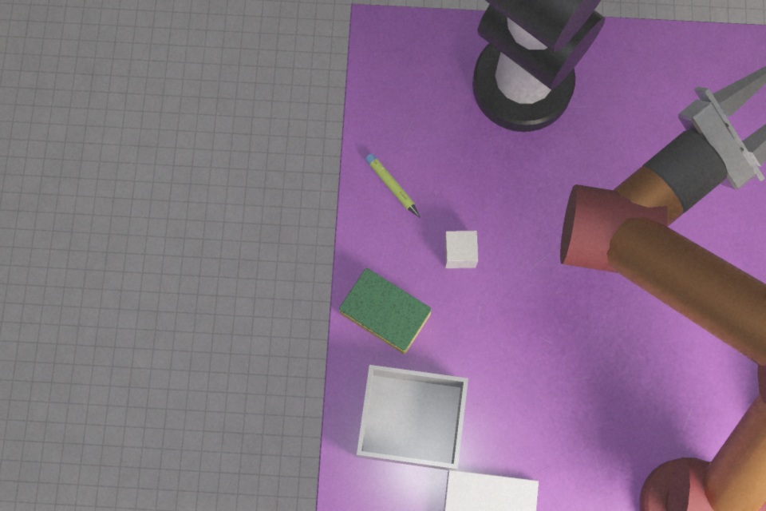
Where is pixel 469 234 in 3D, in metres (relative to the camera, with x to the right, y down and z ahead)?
(0.113, -0.028, 1.384)

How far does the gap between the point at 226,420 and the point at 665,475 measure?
1.134 meters

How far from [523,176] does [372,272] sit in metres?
0.253

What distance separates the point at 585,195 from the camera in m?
1.122

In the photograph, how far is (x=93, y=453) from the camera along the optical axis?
2.202 meters

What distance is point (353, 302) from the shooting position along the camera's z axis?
1.369 metres

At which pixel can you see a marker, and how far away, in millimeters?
(392, 184), 1429 millimeters

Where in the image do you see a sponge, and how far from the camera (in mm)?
[384, 310], 1366 mm

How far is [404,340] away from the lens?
135.6cm

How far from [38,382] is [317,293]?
0.618 metres

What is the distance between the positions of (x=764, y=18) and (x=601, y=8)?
14.77 inches

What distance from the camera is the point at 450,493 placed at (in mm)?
1318

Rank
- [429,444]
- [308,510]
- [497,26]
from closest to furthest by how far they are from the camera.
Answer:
[497,26], [429,444], [308,510]

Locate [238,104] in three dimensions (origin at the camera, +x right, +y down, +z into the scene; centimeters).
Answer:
(-32.6, -34.0, 239.1)

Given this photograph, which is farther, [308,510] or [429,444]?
[308,510]

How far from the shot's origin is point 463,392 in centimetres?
131.2

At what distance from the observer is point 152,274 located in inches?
90.36

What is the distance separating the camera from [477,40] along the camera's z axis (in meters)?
1.495

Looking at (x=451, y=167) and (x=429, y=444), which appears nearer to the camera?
(x=429, y=444)
